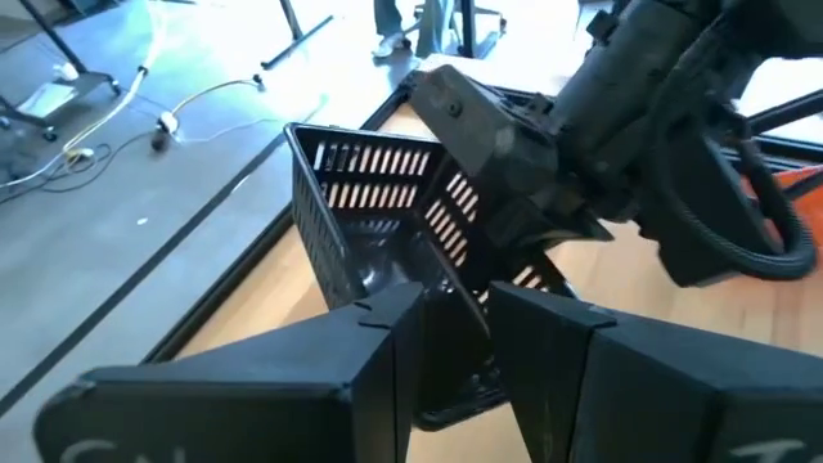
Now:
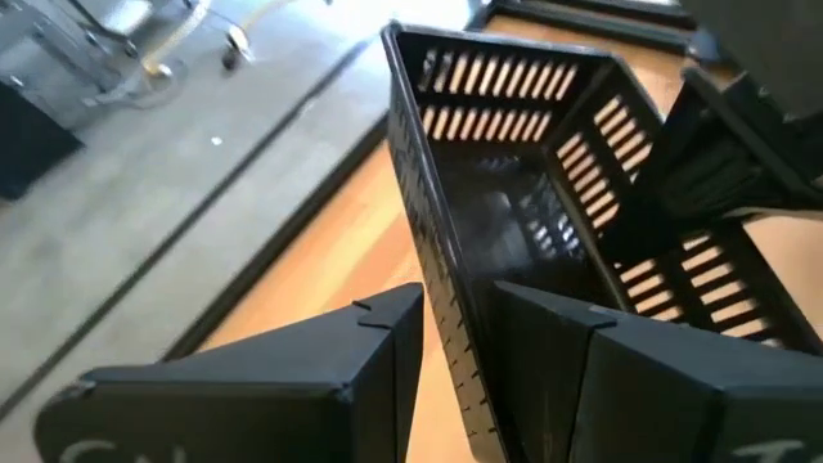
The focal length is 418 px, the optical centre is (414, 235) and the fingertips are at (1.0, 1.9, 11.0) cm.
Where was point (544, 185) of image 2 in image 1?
[418, 240]
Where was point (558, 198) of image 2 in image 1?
[429, 248]
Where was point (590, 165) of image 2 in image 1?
[448, 221]
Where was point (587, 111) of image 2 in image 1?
[441, 183]
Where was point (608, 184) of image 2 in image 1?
[462, 233]
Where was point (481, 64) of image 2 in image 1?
[359, 150]
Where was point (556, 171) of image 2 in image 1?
[425, 228]
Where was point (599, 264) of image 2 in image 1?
[463, 293]
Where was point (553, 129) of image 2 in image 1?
[420, 197]
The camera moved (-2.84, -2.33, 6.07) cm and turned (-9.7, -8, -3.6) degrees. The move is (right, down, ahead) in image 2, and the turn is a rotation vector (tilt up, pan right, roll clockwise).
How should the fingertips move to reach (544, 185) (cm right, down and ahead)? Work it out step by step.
Match in image 1: (418, 240)
Lens distortion: small
Without the rotation = (418, 240) rotated by (9.7, 8, 3.6) degrees = (479, 170)
Parallax in x = 479 - 544 = -65 px
Pixels from centre = 479 - 414 = 65 px
Depth = (focal length * move right - pixels from centre * move ahead) / parallax = (418 * (-2.84) - 65 * 6.07) / (-65) = (-1187.12 - 394.55) / (-65) = -1581.67 / (-65) = 24.3 cm
Right of the camera = (x - centre x) * depth / focal length = (544 - 414) * 24.3 / 418 = 7.6 cm
Down from the camera = (y - centre y) * depth / focal length = (185 - 235) * 24.3 / 418 = -2.9 cm
Offset = (right, down, depth) - fingertips = (7.6, -2.9, 24.3) - (1.0, 1.9, 11.0) = (6.6, -4.8, 13.3) cm
If I closed now, would that point be between the fingertips? no
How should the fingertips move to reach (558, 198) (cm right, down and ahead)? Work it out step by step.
Match in image 1: (429, 248)
Lens distortion: small
Without the rotation = (429, 248) rotated by (9.7, 8, 3.6) degrees = (490, 179)
Parallax in x = 490 - 558 = -68 px
Pixels from centre = 490 - 414 = 76 px
Depth = (focal length * move right - pixels from centre * move ahead) / parallax = (418 * (-2.84) - 76 * 6.07) / (-68) = (-1187.12 - 461.32) / (-68) = -1648.44 / (-68) = 24.2 cm
Right of the camera = (x - centre x) * depth / focal length = (558 - 414) * 24.2 / 418 = 8.3 cm
Down from the camera = (y - centre y) * depth / focal length = (198 - 235) * 24.2 / 418 = -2.1 cm
Offset = (right, down, depth) - fingertips = (8.3, -2.1, 24.2) - (1.0, 1.9, 11.0) = (7.3, -4.0, 13.2) cm
If I closed now, would that point be between the fingertips? no
